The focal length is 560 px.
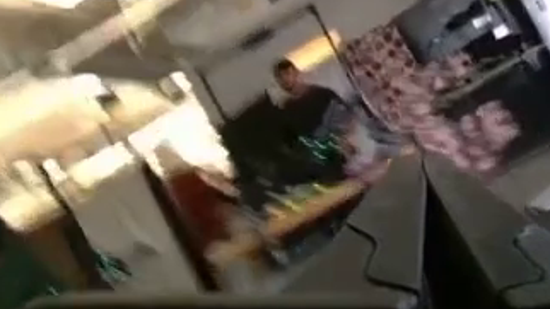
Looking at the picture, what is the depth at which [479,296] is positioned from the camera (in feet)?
0.21

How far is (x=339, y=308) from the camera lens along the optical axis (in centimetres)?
3.7

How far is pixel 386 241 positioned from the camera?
7.1 cm

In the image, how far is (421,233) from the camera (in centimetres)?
7.3

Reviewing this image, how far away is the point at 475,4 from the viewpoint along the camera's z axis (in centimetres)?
292.8

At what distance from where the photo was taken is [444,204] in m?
0.08

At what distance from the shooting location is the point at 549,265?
6.2 cm

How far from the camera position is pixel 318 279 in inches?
2.49
